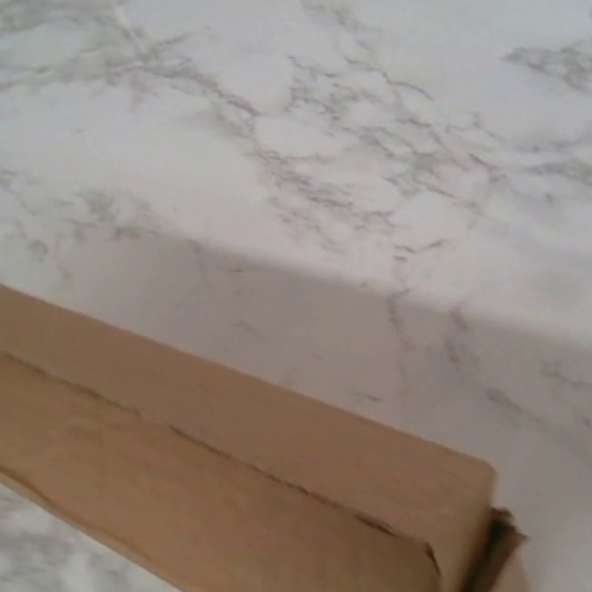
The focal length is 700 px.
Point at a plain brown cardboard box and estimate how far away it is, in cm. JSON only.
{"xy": [335, 530], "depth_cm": 18.3}
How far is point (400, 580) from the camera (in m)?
0.171
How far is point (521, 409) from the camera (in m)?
0.339
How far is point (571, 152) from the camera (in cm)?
38.7
